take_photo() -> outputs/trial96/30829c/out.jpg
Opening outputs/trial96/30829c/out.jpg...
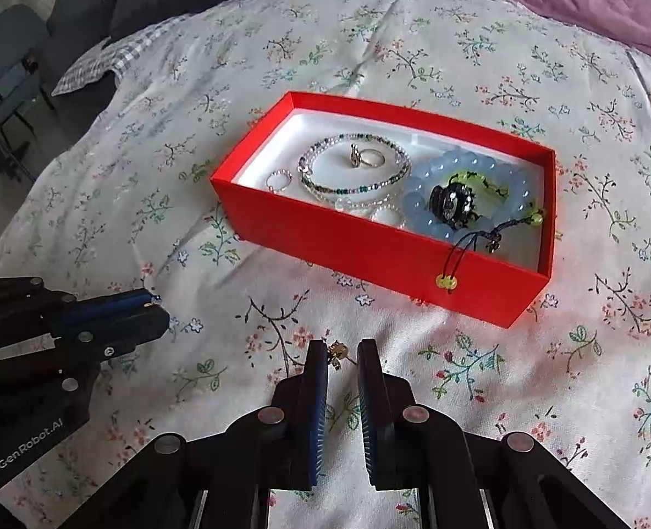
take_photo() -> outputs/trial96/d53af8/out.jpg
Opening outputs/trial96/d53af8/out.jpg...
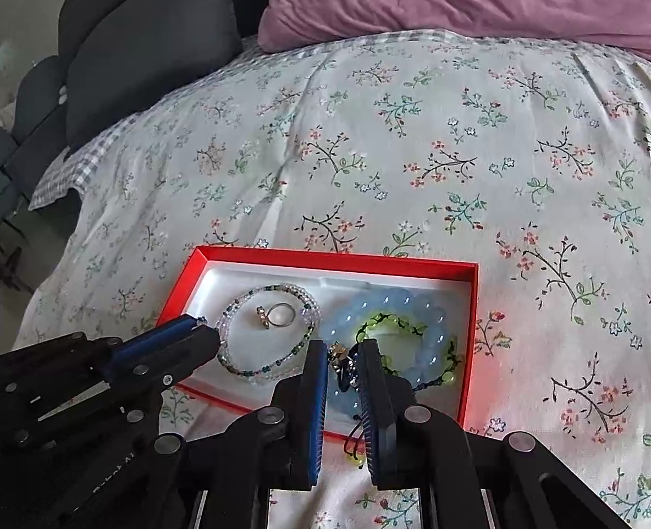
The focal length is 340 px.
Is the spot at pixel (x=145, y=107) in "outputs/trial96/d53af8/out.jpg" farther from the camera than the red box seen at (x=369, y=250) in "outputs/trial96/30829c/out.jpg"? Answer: Yep
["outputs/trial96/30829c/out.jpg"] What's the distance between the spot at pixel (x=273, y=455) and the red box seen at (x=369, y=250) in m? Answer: 0.113 metres
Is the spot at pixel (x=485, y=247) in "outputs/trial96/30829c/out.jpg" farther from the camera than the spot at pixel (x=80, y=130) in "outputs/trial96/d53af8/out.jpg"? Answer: Nope
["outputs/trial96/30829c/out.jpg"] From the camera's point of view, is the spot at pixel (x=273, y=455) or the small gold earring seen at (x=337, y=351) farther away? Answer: The small gold earring seen at (x=337, y=351)
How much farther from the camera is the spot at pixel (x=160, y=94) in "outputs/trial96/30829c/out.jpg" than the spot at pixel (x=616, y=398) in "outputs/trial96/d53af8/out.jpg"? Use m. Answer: 0.297 metres
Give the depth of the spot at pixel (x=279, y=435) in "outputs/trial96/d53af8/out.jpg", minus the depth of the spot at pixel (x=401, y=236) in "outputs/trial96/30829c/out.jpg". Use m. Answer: -0.068 metres
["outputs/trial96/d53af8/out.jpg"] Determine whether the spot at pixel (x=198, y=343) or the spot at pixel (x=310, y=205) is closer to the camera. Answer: The spot at pixel (x=198, y=343)
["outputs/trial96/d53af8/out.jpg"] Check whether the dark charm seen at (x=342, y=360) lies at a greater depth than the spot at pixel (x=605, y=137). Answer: Nope
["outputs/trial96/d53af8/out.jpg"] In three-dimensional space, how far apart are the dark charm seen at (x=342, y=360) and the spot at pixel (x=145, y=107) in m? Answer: 0.867 metres
